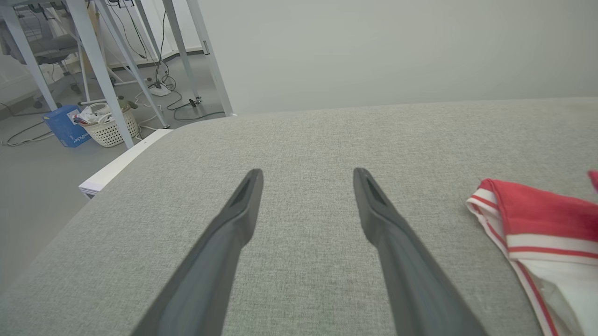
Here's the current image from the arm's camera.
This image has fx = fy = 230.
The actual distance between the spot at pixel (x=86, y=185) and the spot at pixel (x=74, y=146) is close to 99.3 cm.
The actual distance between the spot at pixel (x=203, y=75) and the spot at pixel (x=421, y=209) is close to 226.3 cm.
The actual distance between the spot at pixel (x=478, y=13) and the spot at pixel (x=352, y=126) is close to 40.8 cm.
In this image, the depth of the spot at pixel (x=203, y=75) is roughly 207.0 cm.
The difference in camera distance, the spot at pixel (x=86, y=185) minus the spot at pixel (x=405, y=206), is 45.1 cm.
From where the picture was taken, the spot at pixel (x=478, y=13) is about 45.3 cm away.
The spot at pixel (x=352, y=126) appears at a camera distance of 33.4 cm.
